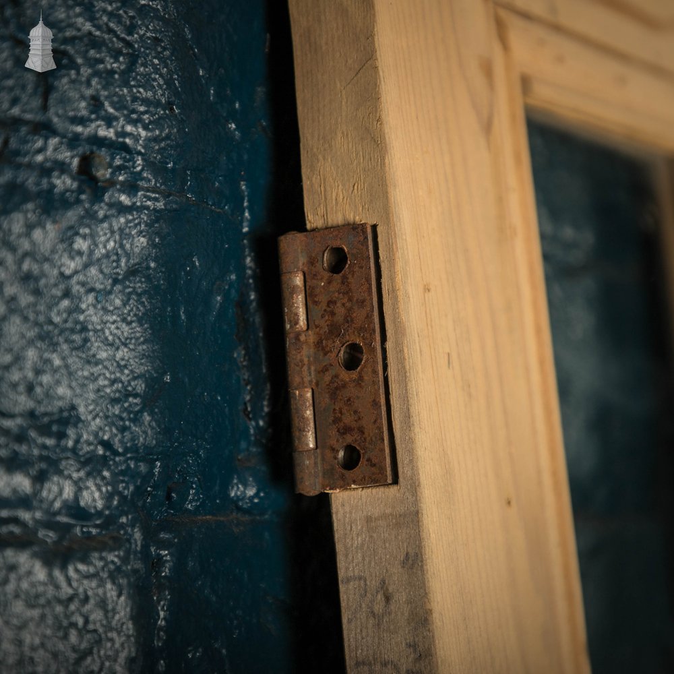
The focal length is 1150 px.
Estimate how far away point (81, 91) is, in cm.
34.0
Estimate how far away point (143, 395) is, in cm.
34.1
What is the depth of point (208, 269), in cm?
35.7
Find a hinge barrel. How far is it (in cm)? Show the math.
Pixel: (335, 360)
Edge pixels: (325, 230), (344, 487)
Apparent size = √((344 − 325)² + (487 − 230)²) = 258 px
Physical size ≈ 7.4 cm
Distance = focal length × physical size / apparent size = 1150 × 7.4 / 258 = 33.0 cm
